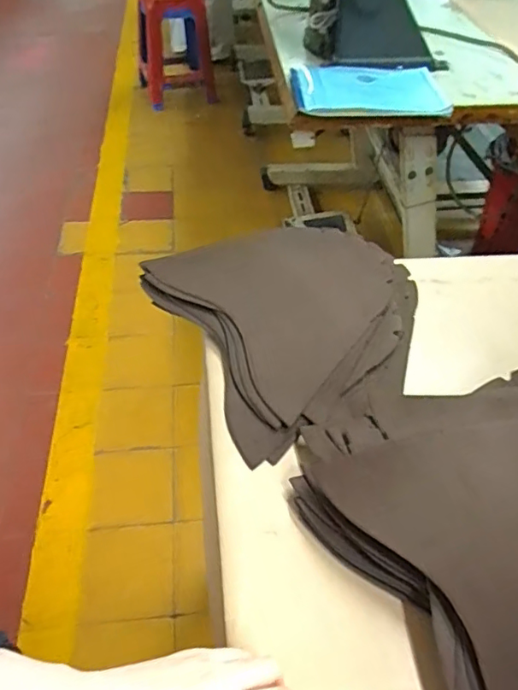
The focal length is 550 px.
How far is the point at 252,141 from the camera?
2068mm

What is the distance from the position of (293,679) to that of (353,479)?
0.473 ft

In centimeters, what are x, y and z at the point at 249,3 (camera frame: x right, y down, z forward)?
(-4.5, -156.9, 251.0)

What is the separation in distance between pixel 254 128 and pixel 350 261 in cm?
164.7

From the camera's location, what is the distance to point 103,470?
1287 millimetres

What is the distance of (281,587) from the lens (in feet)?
1.355

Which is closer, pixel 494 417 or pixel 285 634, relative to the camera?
pixel 285 634

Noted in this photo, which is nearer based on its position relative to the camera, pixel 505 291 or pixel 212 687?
pixel 212 687

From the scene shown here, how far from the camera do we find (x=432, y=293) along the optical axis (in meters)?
0.621

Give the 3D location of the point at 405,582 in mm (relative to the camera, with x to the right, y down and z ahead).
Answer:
(106, 172, 395)

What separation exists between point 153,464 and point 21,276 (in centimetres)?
86.9

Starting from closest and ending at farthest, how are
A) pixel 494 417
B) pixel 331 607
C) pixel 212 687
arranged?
pixel 212 687, pixel 331 607, pixel 494 417

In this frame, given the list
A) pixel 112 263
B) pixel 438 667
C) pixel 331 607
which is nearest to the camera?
pixel 438 667

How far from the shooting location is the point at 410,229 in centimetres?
137.4

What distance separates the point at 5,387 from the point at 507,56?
1.471 meters

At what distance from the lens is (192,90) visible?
2239mm

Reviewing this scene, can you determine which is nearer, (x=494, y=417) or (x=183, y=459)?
(x=494, y=417)

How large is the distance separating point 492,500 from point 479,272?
33.7cm

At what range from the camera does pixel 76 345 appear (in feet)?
5.015

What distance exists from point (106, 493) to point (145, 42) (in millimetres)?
1845

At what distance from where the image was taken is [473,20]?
1.325 meters

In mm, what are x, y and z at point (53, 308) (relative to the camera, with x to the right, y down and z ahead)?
(-625, -110, 1661)

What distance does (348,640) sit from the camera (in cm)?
38.8
